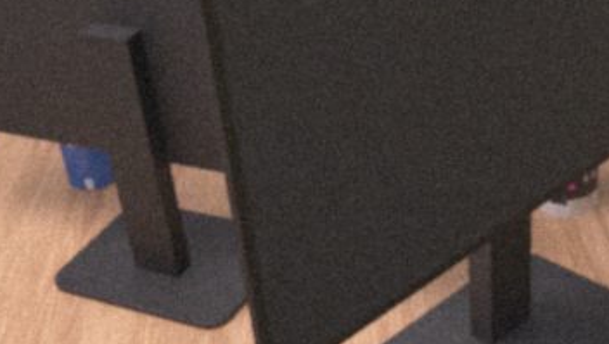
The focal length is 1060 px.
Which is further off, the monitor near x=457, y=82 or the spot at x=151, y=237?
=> spot at x=151, y=237
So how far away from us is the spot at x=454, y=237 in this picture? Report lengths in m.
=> 0.831
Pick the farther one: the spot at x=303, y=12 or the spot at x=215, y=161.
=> spot at x=215, y=161
